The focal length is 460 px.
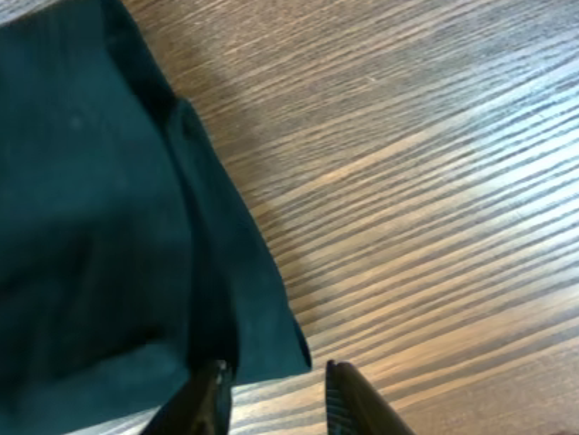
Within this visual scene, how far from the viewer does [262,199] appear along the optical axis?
185 mm

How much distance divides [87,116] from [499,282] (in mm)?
188

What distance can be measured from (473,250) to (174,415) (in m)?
0.17

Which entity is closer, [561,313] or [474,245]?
[474,245]

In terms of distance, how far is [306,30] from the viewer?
15.5 centimetres

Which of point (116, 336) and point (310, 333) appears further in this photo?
point (310, 333)

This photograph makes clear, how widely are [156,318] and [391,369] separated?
122mm

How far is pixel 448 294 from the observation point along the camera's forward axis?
21.6 cm

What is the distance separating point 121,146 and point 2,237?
65mm

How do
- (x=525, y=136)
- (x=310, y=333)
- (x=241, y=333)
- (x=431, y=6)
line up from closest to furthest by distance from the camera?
(x=431, y=6) < (x=525, y=136) < (x=241, y=333) < (x=310, y=333)

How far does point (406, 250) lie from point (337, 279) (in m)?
0.03

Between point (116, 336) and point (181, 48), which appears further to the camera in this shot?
point (116, 336)

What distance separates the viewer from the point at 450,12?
0.16 meters

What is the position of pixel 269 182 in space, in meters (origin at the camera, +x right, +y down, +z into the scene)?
(-0.008, -0.014, 0.181)

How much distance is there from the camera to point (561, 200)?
19.6 centimetres

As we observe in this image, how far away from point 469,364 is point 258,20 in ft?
0.65

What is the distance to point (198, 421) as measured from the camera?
6.7cm

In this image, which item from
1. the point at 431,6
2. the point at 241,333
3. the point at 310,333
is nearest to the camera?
the point at 431,6

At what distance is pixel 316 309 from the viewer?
0.703ft

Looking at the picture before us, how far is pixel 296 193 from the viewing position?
0.18 metres

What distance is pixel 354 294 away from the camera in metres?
0.21

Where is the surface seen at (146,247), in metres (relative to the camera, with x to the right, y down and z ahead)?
(-0.058, 0.012, 0.184)

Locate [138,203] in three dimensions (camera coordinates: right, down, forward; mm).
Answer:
(-58, -5, 175)
